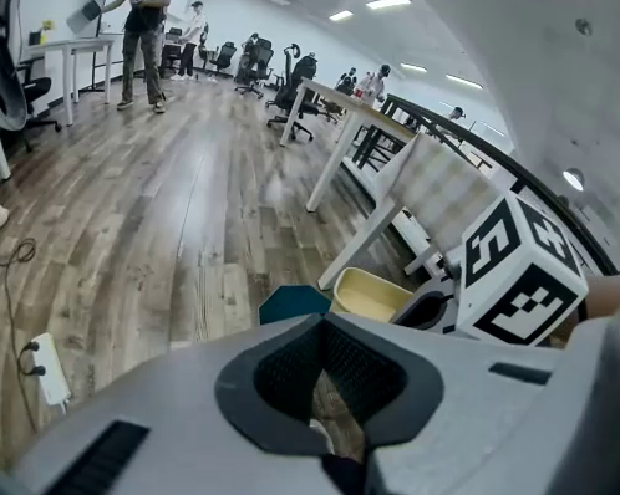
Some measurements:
<question>Is the spot at (392, 180) nearer to the point the photo was taken from than the spot at (300, 299)?</question>
<answer>yep</answer>
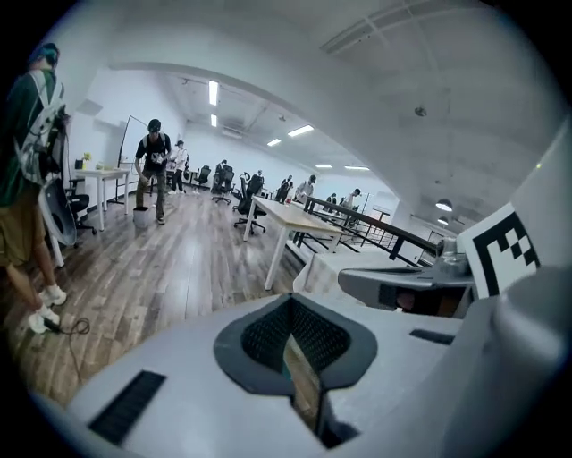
<question>Is the spot at (218, 294) nearer to the point the photo was taken from than the spot at (255, 150)?</question>
<answer>yep</answer>
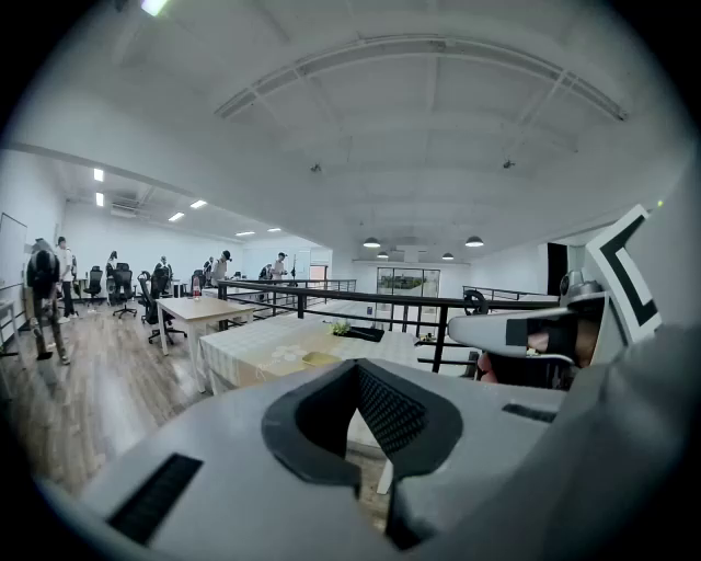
<question>Is the spot at (463, 244) nearer to the point the photo was taken from than the spot at (446, 146)?</question>
<answer>nope</answer>
